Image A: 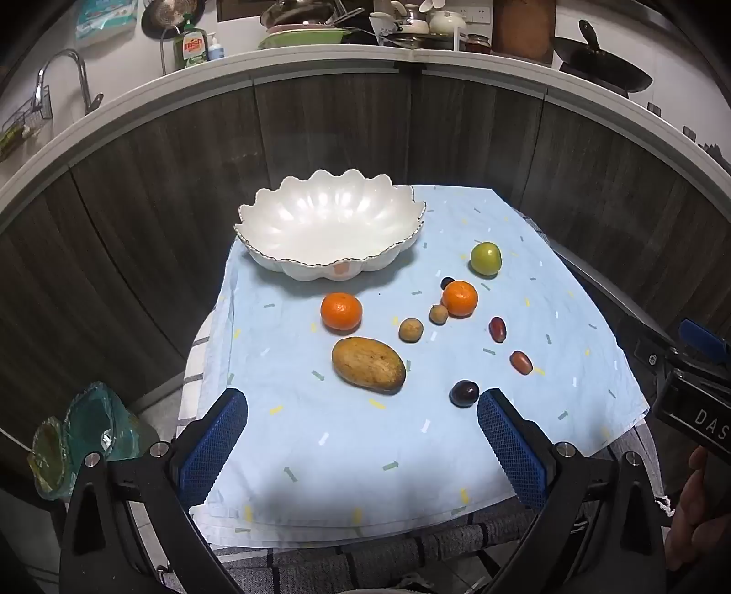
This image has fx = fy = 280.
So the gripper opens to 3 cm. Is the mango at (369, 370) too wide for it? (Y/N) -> Y
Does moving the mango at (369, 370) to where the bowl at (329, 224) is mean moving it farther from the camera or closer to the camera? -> farther
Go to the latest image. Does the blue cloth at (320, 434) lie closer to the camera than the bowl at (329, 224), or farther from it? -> closer
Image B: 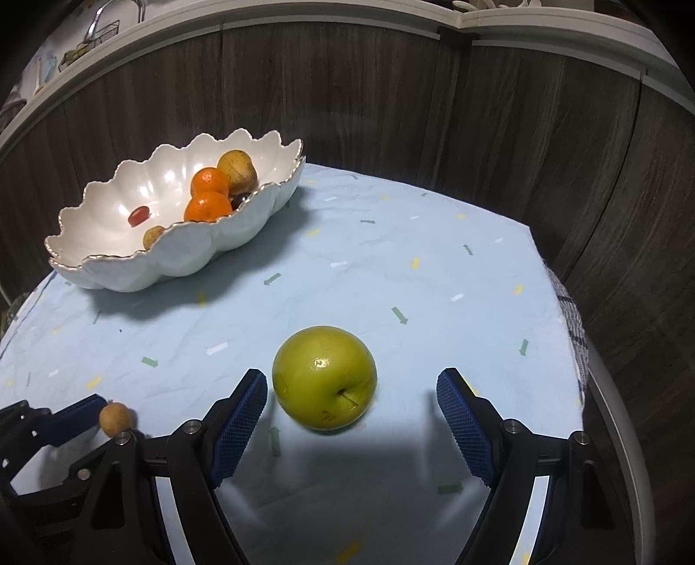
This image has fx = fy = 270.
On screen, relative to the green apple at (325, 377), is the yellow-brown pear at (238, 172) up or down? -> up
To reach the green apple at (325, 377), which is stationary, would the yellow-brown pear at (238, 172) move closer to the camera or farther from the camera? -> closer
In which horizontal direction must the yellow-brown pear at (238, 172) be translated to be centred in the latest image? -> right
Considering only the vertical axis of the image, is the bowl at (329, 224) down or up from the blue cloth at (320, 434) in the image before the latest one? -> up
